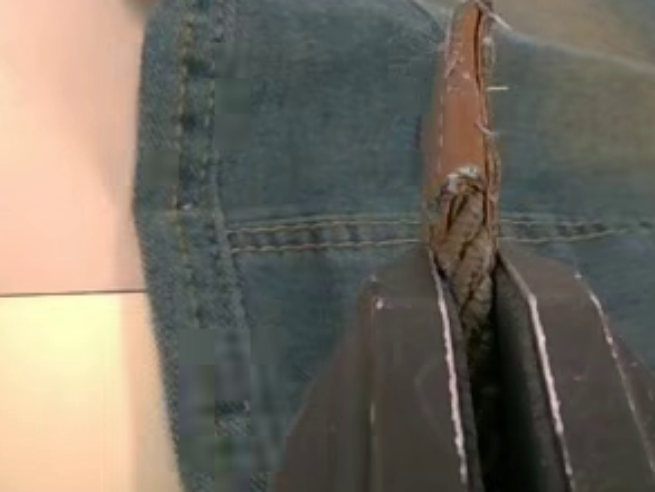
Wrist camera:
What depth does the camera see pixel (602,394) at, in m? Measured from the camera, pixel (602,394) is 0.066 m away.
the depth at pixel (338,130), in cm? From where the picture was taken, pixel (338,130) is about 22.5 cm away.
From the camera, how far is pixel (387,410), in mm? Pixel (387,410) is at a depth of 66 mm.
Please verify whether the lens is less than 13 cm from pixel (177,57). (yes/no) no
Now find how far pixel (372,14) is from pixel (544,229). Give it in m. Measured in 3D, the distance from pixel (544,229) to pixel (372,14) is 0.074 m.
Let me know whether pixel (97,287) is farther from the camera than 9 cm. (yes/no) yes
